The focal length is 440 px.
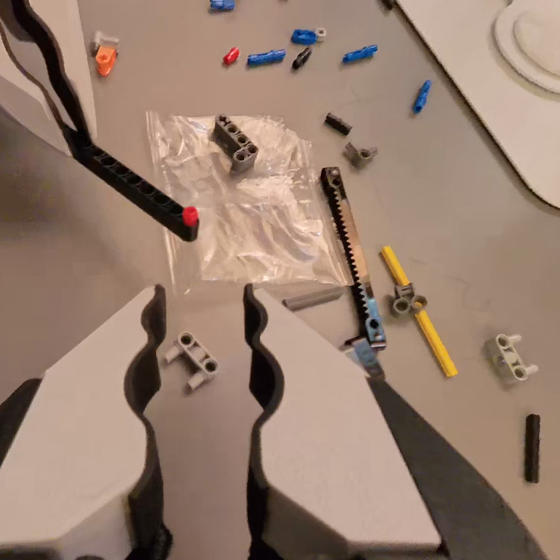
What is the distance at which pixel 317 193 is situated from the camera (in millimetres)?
250

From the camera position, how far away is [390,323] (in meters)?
0.227

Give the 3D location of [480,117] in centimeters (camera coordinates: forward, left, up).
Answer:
(30.7, -11.7, 9.5)

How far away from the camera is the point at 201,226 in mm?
221

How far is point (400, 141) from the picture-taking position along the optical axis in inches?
11.25

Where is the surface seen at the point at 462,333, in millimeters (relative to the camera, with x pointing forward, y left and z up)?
(236, -88, -29)

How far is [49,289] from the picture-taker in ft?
0.609

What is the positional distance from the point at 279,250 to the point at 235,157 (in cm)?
5.5

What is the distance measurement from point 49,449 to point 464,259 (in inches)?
9.28

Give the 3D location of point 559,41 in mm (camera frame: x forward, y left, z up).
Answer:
(348, -177, 153)

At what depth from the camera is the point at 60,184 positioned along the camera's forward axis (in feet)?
0.693

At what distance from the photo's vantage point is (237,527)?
0.540ft

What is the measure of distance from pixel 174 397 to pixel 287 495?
0.124 metres

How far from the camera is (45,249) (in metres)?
0.194

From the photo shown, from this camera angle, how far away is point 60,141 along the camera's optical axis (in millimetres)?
177
